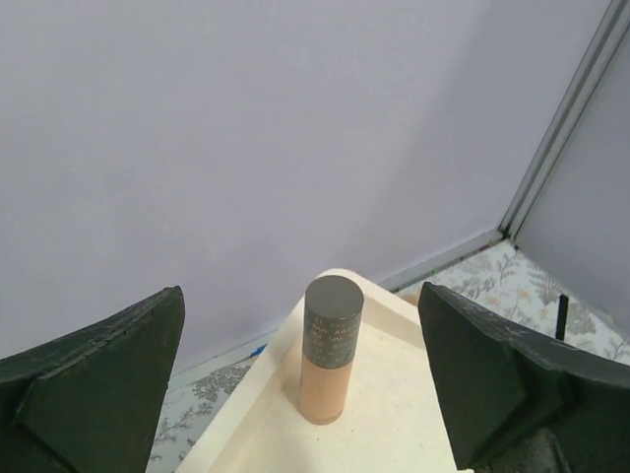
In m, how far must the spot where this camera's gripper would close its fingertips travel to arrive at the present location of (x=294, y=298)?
0.459

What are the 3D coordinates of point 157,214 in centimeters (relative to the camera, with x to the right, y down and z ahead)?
(-14.6, -2.0, 38.8)

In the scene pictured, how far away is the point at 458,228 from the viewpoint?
0.741 m

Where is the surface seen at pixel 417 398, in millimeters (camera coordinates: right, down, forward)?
(73, 115, 300)

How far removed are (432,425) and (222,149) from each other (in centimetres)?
28.0

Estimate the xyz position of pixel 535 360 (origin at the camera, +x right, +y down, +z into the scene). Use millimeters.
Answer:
(41, 23, 78)

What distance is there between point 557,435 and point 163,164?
350mm

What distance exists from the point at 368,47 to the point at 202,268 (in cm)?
28.2

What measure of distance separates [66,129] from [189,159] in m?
0.098

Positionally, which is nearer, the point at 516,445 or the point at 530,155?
the point at 516,445

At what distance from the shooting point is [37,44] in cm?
26.0

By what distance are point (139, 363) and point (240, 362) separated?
49.3cm

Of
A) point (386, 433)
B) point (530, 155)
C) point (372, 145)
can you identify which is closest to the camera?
point (386, 433)

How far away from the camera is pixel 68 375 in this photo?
0.076 m

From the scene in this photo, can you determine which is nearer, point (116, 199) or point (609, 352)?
point (116, 199)

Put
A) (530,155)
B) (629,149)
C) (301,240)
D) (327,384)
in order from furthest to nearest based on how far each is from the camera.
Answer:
(530,155) → (629,149) → (301,240) → (327,384)

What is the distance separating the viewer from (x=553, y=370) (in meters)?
0.072

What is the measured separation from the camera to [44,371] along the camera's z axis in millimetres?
71

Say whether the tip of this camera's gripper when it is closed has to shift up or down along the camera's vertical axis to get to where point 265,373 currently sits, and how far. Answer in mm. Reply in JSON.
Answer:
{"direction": "down", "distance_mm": 68}

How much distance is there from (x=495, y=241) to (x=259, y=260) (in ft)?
1.660

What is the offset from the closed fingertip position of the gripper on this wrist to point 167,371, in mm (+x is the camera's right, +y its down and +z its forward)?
(-41, 22, -18)

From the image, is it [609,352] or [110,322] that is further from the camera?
[609,352]

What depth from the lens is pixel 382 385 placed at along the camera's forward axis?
1.003 ft

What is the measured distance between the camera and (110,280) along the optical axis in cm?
40.6

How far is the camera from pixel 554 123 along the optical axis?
0.675m

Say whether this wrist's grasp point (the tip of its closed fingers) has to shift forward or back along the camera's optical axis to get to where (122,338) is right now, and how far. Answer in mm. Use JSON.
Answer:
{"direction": "back", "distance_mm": 52}

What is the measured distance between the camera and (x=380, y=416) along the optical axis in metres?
0.289
